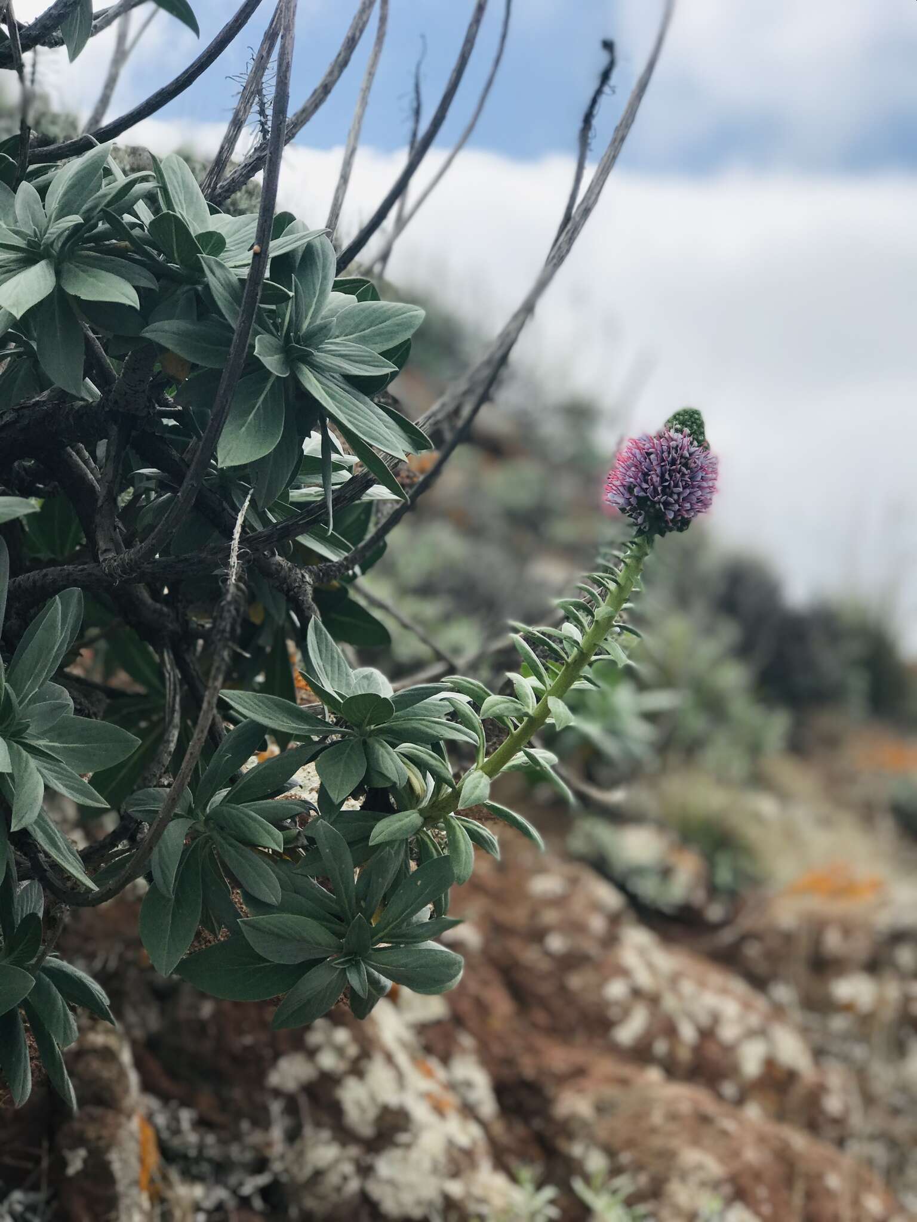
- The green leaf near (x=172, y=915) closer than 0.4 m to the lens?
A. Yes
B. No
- B. No
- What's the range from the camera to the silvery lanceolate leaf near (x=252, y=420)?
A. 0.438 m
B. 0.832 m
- B. 0.832 m
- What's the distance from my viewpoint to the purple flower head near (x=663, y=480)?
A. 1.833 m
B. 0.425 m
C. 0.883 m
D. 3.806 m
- C. 0.883 m
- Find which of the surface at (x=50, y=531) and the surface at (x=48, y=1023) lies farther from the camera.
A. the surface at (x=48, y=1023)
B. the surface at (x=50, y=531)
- B. the surface at (x=50, y=531)
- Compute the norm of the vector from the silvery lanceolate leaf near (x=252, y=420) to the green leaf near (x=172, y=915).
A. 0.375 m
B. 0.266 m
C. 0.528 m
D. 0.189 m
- B. 0.266 m
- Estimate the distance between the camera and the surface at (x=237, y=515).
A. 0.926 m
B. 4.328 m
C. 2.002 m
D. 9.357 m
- A. 0.926 m
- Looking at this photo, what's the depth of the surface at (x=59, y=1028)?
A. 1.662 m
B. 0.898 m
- B. 0.898 m
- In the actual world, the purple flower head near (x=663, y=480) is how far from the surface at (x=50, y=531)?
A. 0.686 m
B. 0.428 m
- B. 0.428 m
